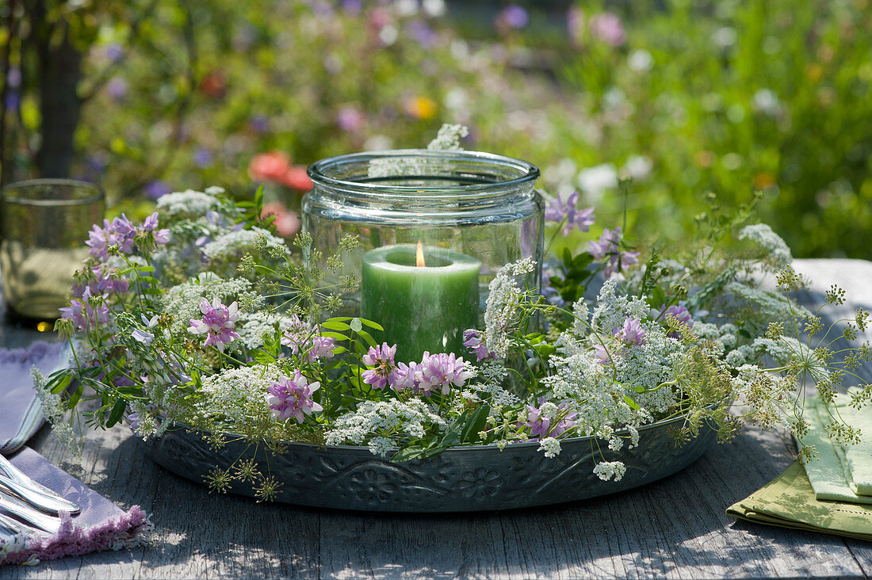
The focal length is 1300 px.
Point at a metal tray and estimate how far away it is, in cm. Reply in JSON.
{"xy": [438, 475], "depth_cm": 75.8}
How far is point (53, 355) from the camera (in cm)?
96.3
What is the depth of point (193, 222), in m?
0.967
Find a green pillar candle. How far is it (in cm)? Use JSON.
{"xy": [420, 297], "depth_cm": 81.6}
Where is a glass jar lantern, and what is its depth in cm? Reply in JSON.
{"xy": [425, 236], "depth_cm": 83.2}
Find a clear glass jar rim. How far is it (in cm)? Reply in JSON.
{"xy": [423, 154], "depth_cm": 94.6}
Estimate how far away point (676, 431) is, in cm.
79.5
